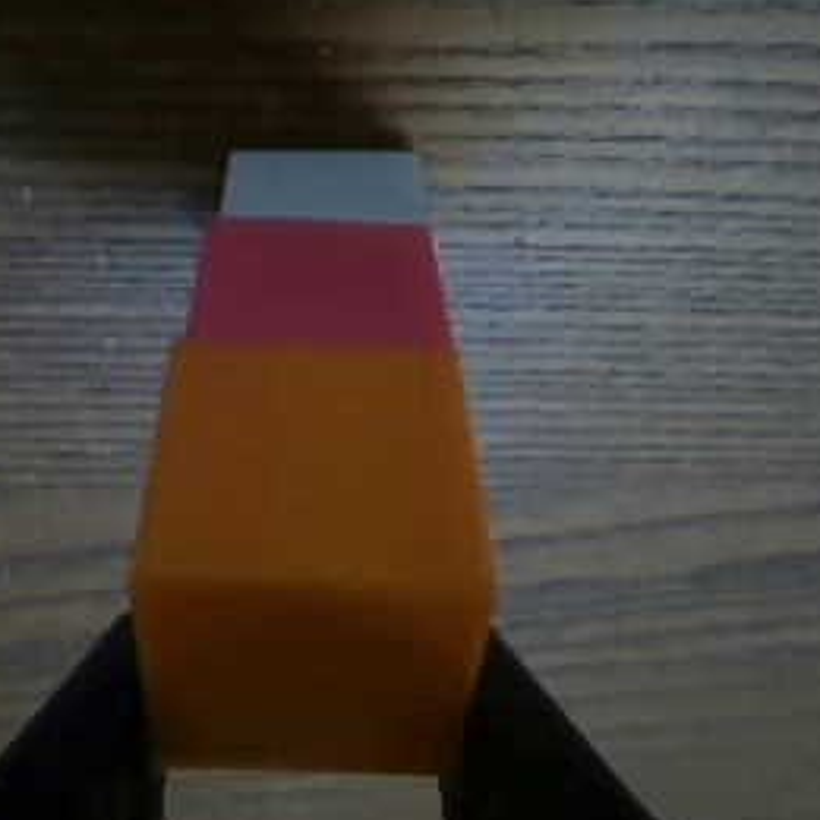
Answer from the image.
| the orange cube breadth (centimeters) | 2.6 |
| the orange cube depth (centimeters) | 7.4 |
